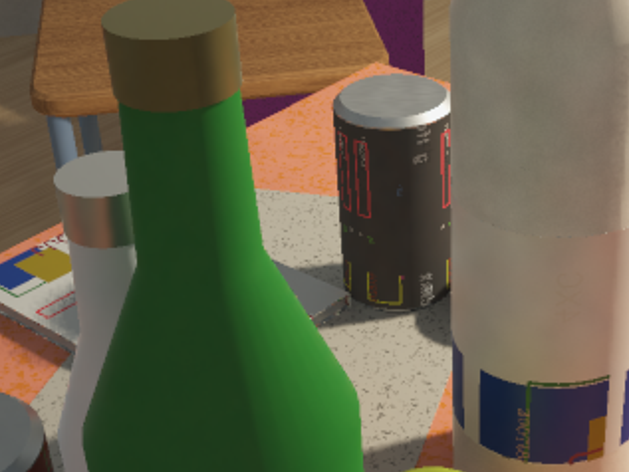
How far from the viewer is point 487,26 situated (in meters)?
0.459

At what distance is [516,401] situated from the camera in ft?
1.735

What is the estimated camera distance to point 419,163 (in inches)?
26.49

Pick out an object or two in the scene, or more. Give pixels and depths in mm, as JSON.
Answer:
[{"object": "bottle", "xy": [225, 443], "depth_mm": 315}, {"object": "can", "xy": [393, 191], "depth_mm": 679}]

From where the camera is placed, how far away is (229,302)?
1.025ft

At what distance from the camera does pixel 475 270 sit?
0.513 metres

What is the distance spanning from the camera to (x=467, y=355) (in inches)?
21.28

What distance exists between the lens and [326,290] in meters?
0.731

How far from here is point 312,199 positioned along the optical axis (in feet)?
2.779

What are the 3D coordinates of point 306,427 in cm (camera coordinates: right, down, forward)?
(-0.2, 4.9, 32.4)
